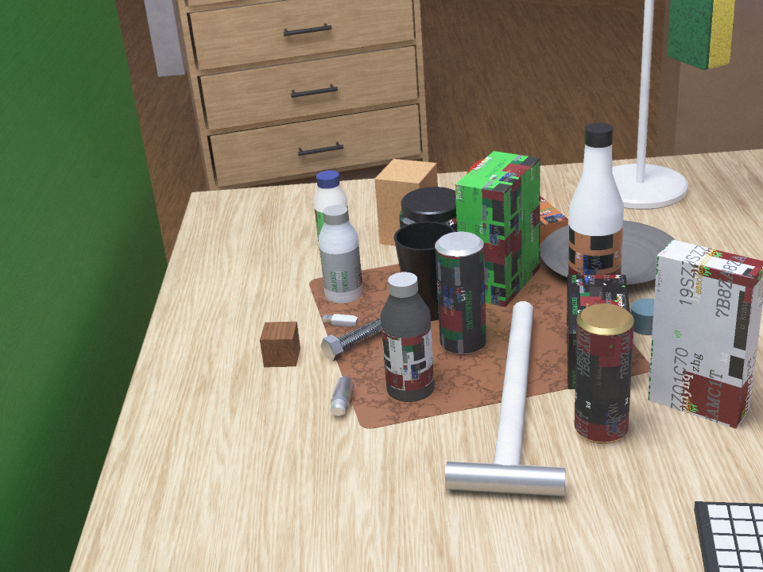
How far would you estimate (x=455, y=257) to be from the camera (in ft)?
3.69

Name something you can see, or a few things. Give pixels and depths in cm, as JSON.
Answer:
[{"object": "can", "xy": [461, 292], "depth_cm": 114.7}]

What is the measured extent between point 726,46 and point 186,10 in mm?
1584

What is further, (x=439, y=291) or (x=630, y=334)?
(x=439, y=291)

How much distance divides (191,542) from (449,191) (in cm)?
58.2

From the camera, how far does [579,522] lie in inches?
37.36

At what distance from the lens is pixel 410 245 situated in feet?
4.16

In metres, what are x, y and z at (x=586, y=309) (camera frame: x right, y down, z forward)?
(0.195, 0.022, 1.007)

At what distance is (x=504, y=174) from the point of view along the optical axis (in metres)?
1.24

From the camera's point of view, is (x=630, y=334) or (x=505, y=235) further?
(x=505, y=235)

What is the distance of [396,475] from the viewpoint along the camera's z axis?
40.28 inches

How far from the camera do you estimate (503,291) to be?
4.153 feet

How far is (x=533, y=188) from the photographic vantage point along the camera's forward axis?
1.28 meters

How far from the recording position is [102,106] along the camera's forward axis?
1.40 metres

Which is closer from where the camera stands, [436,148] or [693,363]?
[693,363]

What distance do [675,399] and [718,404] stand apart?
0.04 m

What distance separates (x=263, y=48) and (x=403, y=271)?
1523mm

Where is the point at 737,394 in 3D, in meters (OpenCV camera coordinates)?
(0.346, 0.105, 1.027)
